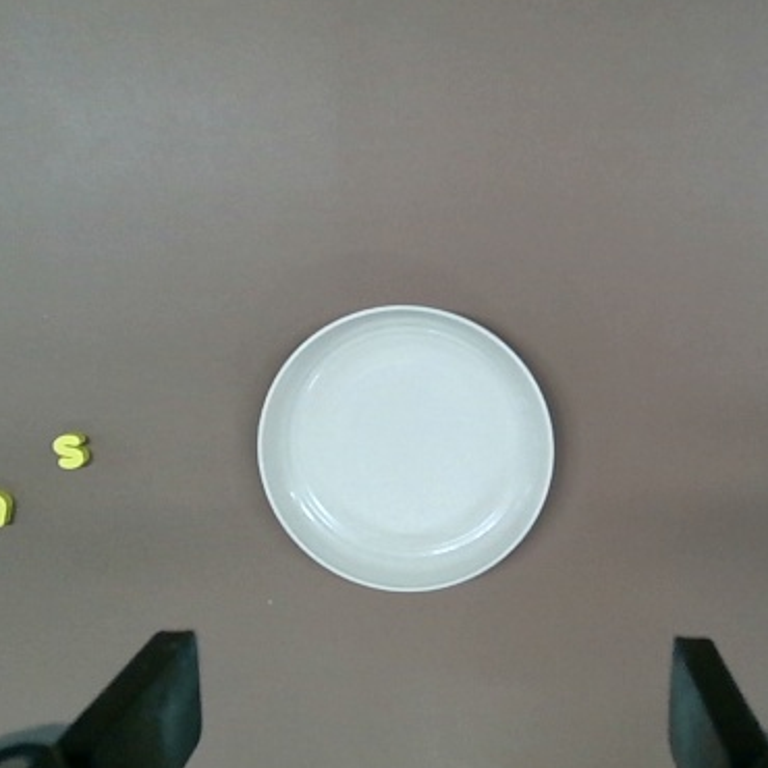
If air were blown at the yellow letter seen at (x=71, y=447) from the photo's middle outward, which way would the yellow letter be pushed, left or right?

Left

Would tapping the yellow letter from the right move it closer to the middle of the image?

No

